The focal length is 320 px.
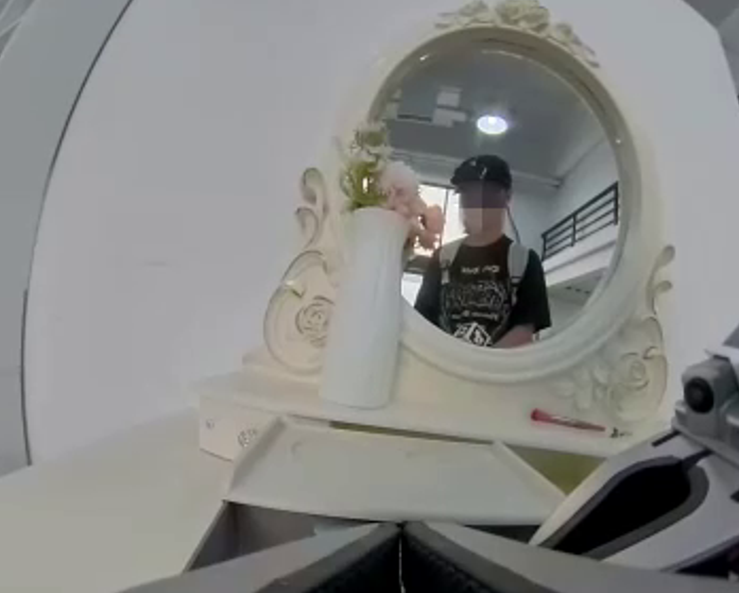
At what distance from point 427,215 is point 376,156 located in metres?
0.107

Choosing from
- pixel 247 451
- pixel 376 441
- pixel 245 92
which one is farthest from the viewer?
pixel 245 92

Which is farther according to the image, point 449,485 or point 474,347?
point 474,347

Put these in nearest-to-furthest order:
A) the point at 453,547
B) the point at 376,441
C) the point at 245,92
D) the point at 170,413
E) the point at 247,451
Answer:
the point at 453,547 → the point at 247,451 → the point at 376,441 → the point at 170,413 → the point at 245,92

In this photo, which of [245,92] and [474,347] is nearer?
[474,347]

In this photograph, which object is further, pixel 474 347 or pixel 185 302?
pixel 185 302

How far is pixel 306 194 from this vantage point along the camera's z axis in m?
0.494

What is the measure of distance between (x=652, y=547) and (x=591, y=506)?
44 millimetres

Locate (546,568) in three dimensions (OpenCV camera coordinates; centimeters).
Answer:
(4.0, 6.0, 4.9)

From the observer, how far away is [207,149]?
55.1cm

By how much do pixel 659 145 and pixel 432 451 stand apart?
0.677 meters

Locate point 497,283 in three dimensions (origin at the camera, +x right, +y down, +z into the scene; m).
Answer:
(0.202, -0.025, 0.489)

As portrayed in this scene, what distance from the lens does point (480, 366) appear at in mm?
433

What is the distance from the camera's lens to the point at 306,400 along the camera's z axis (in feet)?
1.171

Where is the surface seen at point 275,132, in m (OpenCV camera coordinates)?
(-0.158, -0.277, 0.527)

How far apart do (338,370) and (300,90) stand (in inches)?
19.10

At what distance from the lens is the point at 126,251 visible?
55.5cm

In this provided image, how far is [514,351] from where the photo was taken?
1.415ft

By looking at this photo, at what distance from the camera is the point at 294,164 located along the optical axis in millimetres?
508

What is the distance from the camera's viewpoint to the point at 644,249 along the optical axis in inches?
16.66

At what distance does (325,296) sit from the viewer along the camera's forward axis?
1.526 ft

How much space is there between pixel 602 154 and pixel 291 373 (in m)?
0.649

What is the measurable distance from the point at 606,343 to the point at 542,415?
155 millimetres
